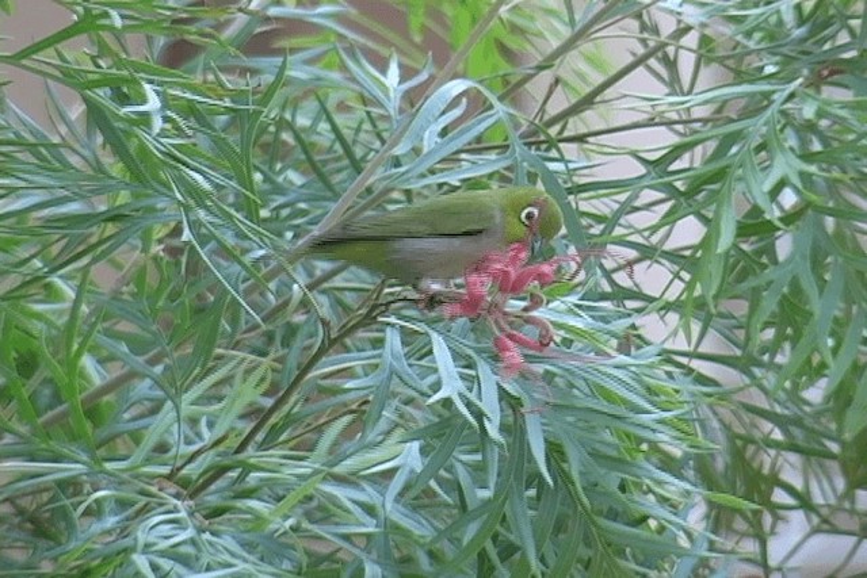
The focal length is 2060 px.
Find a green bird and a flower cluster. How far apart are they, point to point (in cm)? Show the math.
Green bird: pixel (443, 233), depth ≈ 83.4 cm
Flower cluster: pixel (500, 291), depth ≈ 70.9 cm
Offset in the image plane ≈ 3.0 cm
Depth offset = 83.4 - 70.9 = 12.5 cm
Total distance = sqrt(offset in the image plane^2 + depth offset^2) = sqrt(3.0^2 + 12.5^2) = 12.9 cm
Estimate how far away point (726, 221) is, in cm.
81.4
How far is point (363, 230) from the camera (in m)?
0.824
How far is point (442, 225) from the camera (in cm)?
83.3
